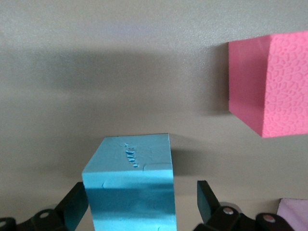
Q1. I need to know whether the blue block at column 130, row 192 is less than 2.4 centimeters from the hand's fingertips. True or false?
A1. false

